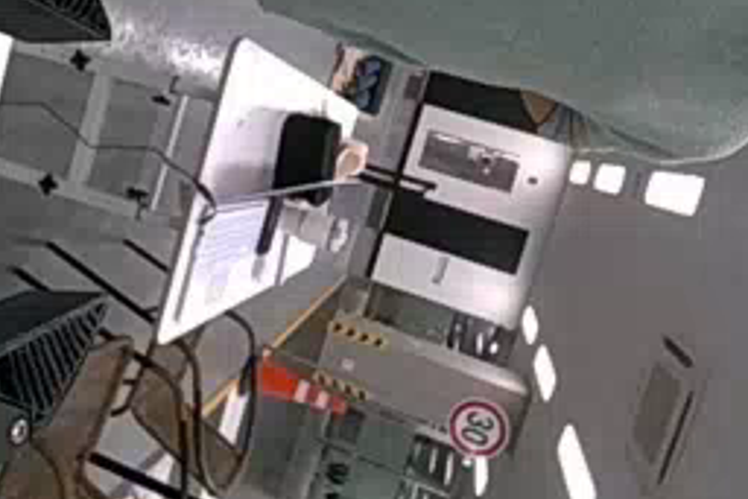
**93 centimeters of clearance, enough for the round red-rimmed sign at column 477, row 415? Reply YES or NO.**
YES

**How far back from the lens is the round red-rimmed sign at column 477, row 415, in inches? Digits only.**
184

